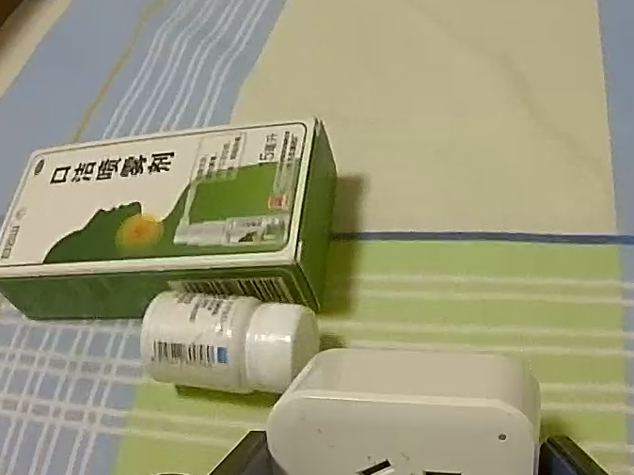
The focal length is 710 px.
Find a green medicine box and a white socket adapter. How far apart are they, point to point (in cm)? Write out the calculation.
Green medicine box: at (220, 210), depth ≈ 20.5 cm
White socket adapter: at (403, 460), depth ≈ 12.5 cm
Gap across the image ≈ 7.7 cm
Depth gap = 20.5 - 12.5 = 8.0 cm
Distance = √(gap across the image² + depth gap²) = √(7.7² + 8.0²) = 11.1 cm
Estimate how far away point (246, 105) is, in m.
0.274
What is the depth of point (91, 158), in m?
0.226
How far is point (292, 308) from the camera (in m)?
0.190
